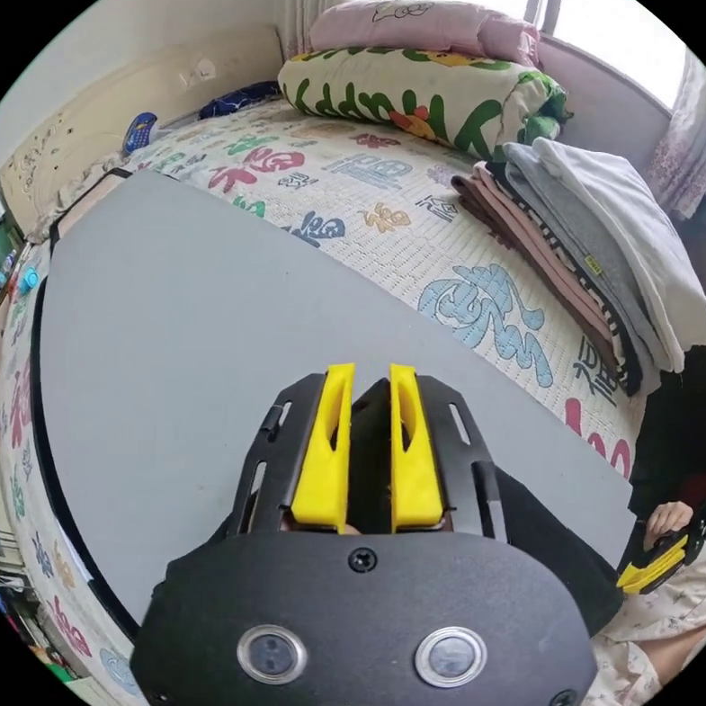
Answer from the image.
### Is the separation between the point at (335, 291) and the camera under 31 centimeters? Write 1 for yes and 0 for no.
0

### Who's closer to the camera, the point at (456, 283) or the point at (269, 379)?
The point at (269, 379) sits closer.

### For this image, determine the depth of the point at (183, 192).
Somewhere near 100 centimeters.

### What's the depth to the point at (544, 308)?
About 73 centimeters.

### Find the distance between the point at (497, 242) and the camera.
I'd estimate 86 centimeters.

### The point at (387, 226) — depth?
About 85 centimeters.

